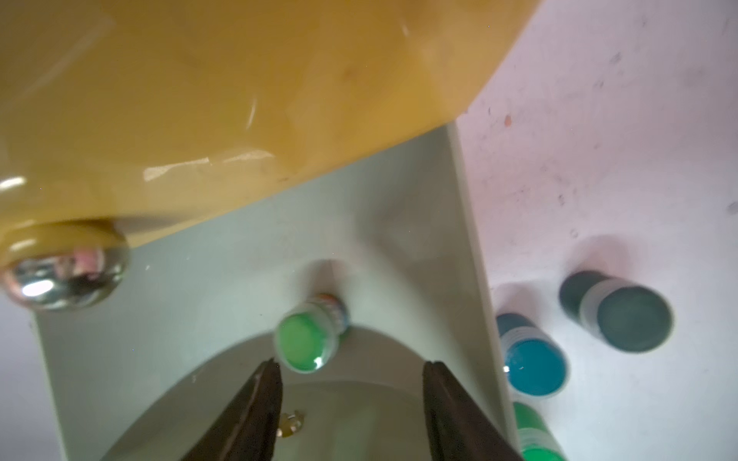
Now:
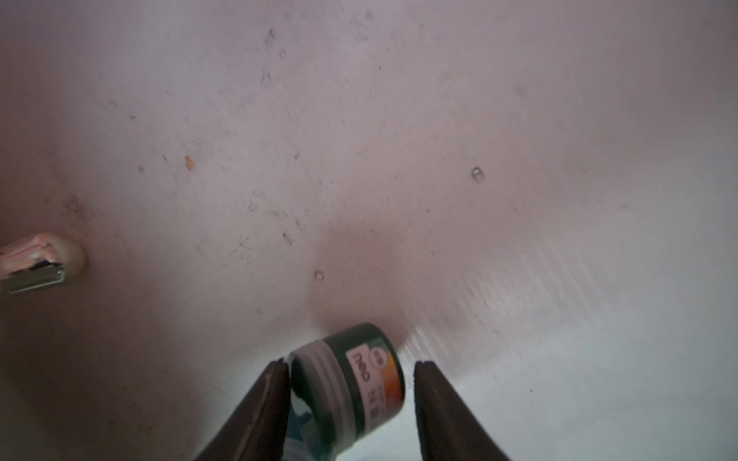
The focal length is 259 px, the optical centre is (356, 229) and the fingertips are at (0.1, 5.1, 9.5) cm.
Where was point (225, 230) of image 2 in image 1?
[514, 176]
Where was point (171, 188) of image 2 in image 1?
[484, 132]
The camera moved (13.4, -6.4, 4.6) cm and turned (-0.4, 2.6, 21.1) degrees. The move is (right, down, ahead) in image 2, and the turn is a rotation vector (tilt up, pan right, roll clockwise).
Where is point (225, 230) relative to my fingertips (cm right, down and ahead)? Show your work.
Match in image 1: (514, 176)
Lens distortion: small
Without the rotation = (514, 176) rotated by (0.4, -2.6, -21.1) degrees = (470, 125)
Shift in x = 470 - 225 = 245 px
Pixels from centre = 470 - 356 = 114 px
Depth = (focal length * move right - pixels from centre * move ahead) / shift = (259 * 13.4 - 114 * 4.6) / 245 = (3470.6 - 524.4) / 245 = 2946.2 / 245 = 12.0 cm
Right of the camera = (x - centre x) * depth / focal length = (225 - 356) * 12.0 / 259 = -6.1 cm
Down from the camera = (y - centre y) * depth / focal length = (230 - 229) * 12.0 / 259 = 0.0 cm
Offset = (right, down, depth) - fingertips = (-6.1, 0.0, 12.0) - (0.1, 5.1, 9.5) = (-6.2, -5.1, 2.5) cm
Between the fingers? no
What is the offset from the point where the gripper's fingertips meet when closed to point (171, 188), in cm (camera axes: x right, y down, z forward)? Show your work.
Match in image 1: (484, 132)
Lens distortion: small
Without the rotation = (484, 132) rotated by (0.4, -2.6, -21.1) degrees = (428, 95)
Shift in x = 428 - 171 = 257 px
Pixels from centre = 428 - 356 = 72 px
Depth = (focal length * move right - pixels from centre * move ahead) / shift = (259 * 13.4 - 72 * 4.6) / 257 = (3470.6 - 331.2) / 257 = 3139.4 / 257 = 12.2 cm
Right of the camera = (x - centre x) * depth / focal length = (171 - 356) * 12.2 / 259 = -8.7 cm
Down from the camera = (y - centre y) * depth / focal length = (188 - 229) * 12.2 / 259 = -1.9 cm
Offset = (right, down, depth) - fingertips = (-8.7, -1.9, 12.2) - (0.1, 5.1, 9.5) = (-8.8, -7.0, 2.7) cm
Between the fingers? no
